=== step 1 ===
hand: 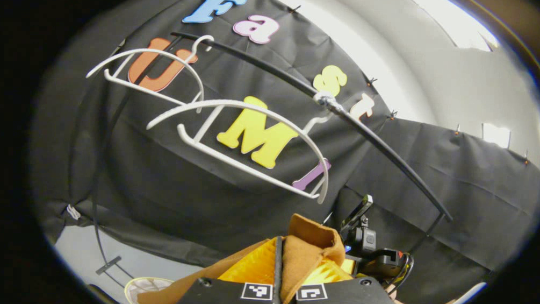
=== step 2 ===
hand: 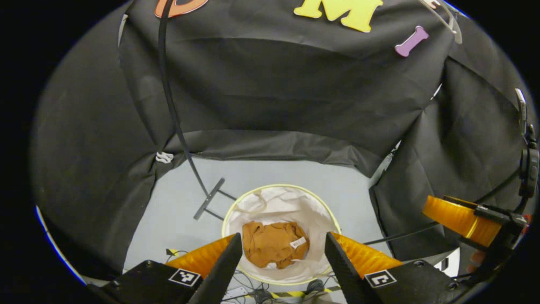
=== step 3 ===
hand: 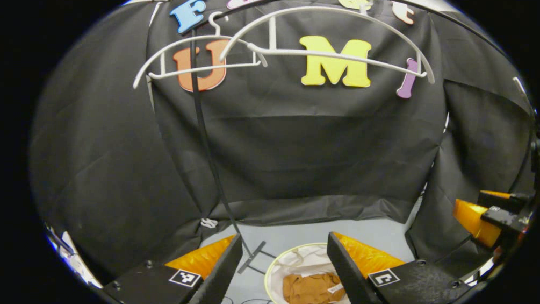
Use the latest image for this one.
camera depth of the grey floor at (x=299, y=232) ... 1.059 m.
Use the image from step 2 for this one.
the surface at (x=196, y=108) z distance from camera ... 0.786 m.
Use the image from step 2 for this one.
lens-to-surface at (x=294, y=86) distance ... 0.704 m.
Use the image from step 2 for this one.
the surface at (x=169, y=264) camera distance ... 0.075 m.
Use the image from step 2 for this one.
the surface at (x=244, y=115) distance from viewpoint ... 0.848 m.
